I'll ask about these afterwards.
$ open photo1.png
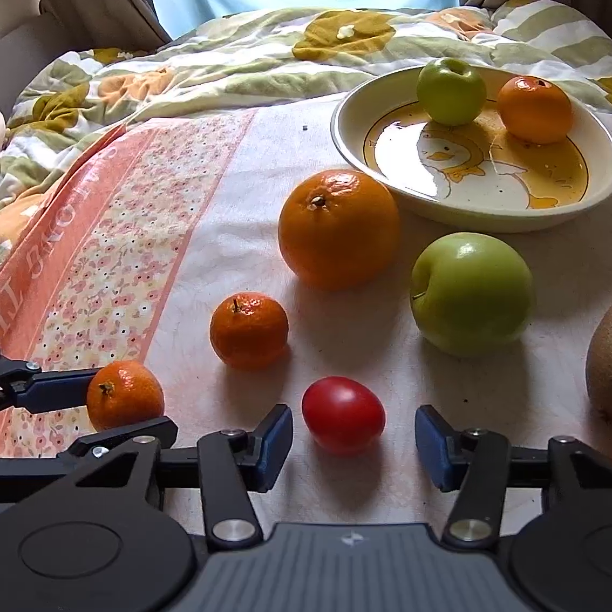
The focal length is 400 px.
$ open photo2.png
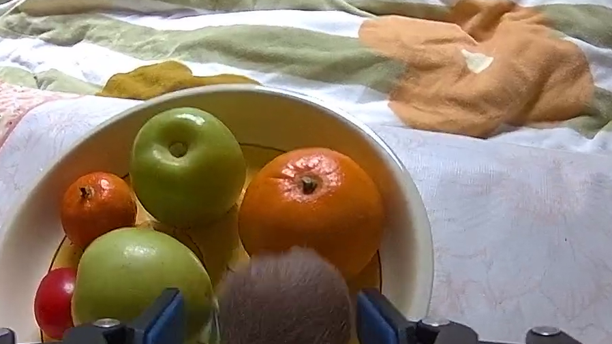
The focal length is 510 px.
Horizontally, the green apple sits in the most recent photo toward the left.
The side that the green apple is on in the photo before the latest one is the right.
